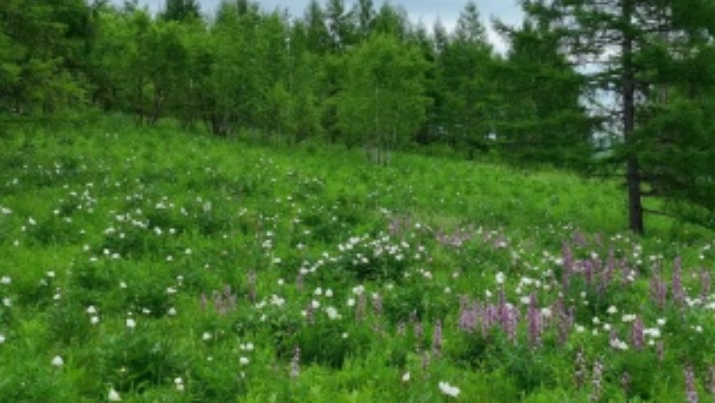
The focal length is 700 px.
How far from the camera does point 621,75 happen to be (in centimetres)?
1593

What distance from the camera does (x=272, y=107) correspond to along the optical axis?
37653mm

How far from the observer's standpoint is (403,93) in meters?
36.6

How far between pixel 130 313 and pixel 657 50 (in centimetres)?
1242

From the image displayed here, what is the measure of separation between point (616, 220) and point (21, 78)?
589 inches

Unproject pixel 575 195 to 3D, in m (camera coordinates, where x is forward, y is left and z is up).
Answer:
(24.11, -7.60, 0.25)

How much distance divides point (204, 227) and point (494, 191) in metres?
13.2

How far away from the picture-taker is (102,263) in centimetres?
899

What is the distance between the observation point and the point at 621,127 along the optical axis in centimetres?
1640

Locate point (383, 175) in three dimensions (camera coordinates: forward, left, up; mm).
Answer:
(25053, -966, 997)

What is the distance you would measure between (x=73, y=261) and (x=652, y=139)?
12.5 meters

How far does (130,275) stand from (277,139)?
32.5 metres

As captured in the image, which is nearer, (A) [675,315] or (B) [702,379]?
(B) [702,379]

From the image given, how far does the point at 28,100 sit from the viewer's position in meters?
16.8

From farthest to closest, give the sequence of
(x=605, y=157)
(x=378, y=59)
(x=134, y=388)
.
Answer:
(x=378, y=59), (x=605, y=157), (x=134, y=388)

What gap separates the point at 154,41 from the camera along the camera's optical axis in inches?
1494

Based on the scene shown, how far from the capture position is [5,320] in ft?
23.5

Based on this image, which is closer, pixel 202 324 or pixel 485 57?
pixel 202 324

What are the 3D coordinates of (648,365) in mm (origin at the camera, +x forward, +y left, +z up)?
(6597, -2705, -1496)

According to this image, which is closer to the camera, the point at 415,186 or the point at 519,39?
the point at 519,39

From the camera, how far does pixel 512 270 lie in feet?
34.3

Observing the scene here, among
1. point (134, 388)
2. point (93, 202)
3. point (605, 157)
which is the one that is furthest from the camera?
point (605, 157)

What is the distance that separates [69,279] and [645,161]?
1272 cm
